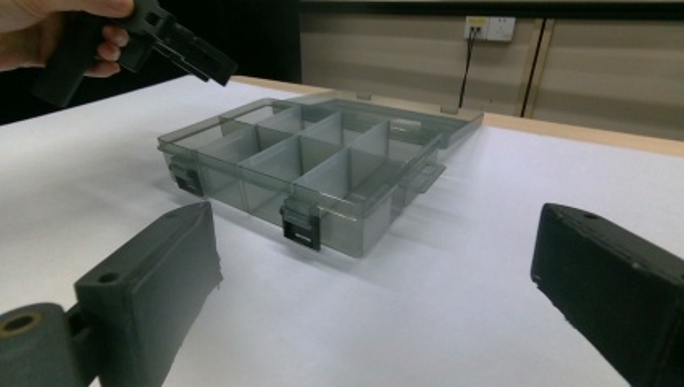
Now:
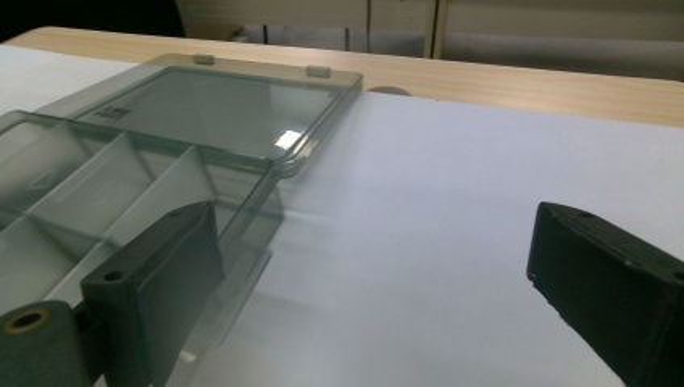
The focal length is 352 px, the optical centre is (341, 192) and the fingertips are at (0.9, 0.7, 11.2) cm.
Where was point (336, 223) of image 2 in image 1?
[471, 183]
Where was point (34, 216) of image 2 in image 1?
[301, 136]
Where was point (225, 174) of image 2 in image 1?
[398, 144]
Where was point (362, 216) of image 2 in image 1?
[489, 182]
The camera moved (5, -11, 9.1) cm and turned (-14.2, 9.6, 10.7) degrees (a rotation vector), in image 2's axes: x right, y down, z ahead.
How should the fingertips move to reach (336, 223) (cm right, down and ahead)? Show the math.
Same point in image 1: (471, 183)
Lens distortion: small
Without the rotation = (471, 183) rotated by (14.2, -9.6, -10.7) degrees = (400, 77)
Parallax in y = 77 − 223 = -146 px
Pixels from centre = 77 − 192 = -115 px
Depth = (focal length × move down − pixels from centre × move ahead) / parallax = (352 × (-11) − (-115) × 9.1) / (-146) = (-3872 − (-1046.5)) / (-146) = -2825.5 / (-146) = 19.4 cm
Right of the camera = (x − centre x) × depth / focal length = (336 − 341) × 19.4 / 352 = -0.3 cm
Down from the camera = (y − centre y) × depth / focal length = (223 − 192) × 19.4 / 352 = 1.7 cm
Offset = (right, down, depth) − fingertips = (-0.3, 1.7, 19.4) − (0.9, 0.7, 11.2) = (-1.2, 1.0, 8.2) cm
Between the fingers? no
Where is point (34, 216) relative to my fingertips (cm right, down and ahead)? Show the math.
Same point in image 1: (301, 136)
Lens distortion: small
Without the rotation = (301, 136) rotated by (14.2, -9.6, -10.7) degrees = (215, 53)
Parallax in x = 215 − 34 = 181 px
Pixels from centre = 215 − 341 = -126 px
Depth = (focal length × move right − pixels from centre × move ahead) / parallax = (352 × 5 − (-126) × 9.1) / 181 = (1760 − (-1146.6)) / 181 = 2906.6 / 181 = 16.1 cm
Right of the camera ≈ -14.2 cm
Down from the camera ≈ 1.1 cm
Offset = (right, down, depth) − fingertips = (-14.2, 1.1, 16.1) − (0.9, 0.7, 11.2) = (-15.1, 0.4, 4.9) cm
Between the fingers? no
